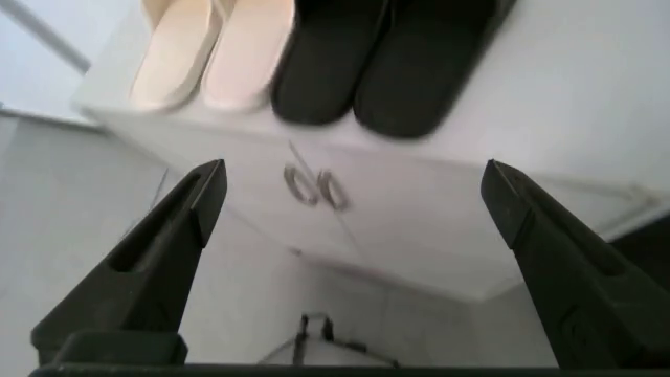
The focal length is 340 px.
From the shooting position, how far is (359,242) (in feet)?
2.509

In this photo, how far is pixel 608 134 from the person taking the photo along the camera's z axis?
10.89 inches

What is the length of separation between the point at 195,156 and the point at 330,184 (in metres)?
0.211

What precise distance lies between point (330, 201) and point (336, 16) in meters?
0.270

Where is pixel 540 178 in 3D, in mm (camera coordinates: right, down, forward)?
(179, -7, 291)

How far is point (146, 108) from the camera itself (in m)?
0.387

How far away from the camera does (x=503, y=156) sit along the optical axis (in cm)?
29.1

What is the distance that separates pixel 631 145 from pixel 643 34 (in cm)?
10.5

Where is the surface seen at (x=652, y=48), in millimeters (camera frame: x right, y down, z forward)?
(273, -117, 288)

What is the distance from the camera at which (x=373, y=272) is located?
3.514ft

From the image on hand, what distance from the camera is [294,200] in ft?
1.911

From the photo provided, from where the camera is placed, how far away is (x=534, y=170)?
28.6cm

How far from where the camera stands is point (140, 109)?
390 mm
